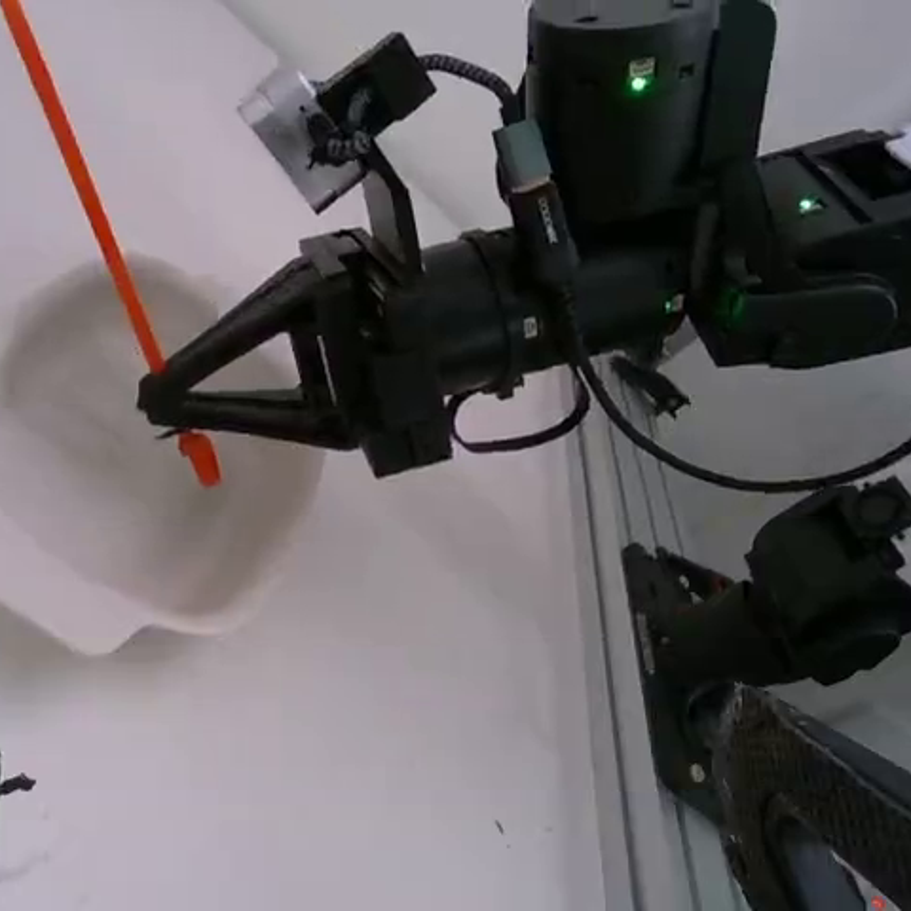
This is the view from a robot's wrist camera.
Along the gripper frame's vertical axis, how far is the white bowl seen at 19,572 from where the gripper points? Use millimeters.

Down by 61 mm

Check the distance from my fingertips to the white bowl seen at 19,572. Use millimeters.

Roughly 174 mm

